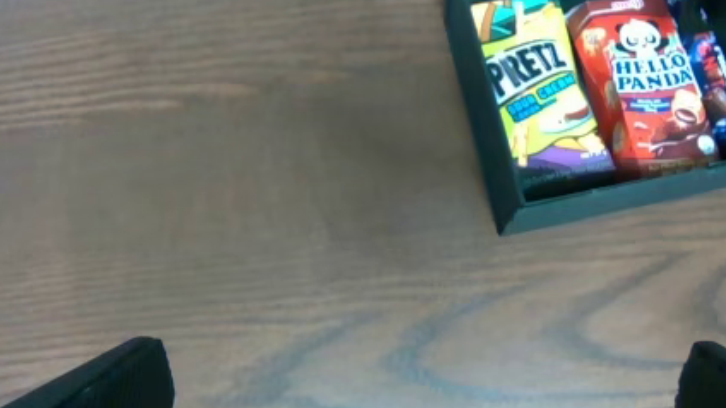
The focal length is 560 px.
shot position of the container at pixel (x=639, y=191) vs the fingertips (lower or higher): higher
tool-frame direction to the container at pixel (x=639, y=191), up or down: down
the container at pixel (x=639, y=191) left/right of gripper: right
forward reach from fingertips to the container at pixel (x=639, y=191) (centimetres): 21.5
